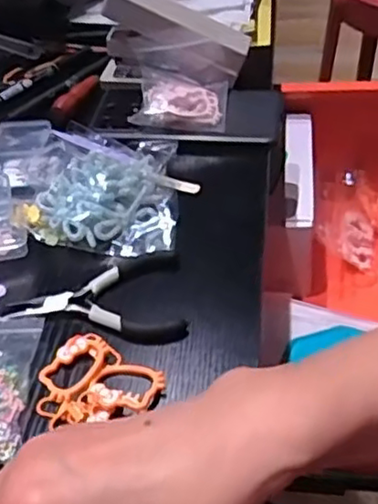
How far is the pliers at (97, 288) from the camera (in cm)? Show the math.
Opposite edges: (3, 313), (187, 334)
Physical span across the view ≈ 12.0 cm
Span in pixels = √((187 - 3)² + (334 - 313)²) = 185 px
Focal length ≈ 660 px
Depth = focal length × physical span / span in pixels = 660 × 12.0 / 185 = 42.8 cm
